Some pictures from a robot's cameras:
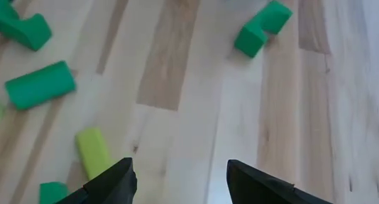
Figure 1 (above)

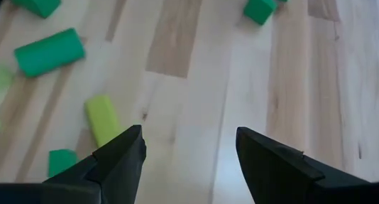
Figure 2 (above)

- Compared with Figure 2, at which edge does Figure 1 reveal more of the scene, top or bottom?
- Top.
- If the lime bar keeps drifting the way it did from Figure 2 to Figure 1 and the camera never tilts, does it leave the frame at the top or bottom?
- Bottom.
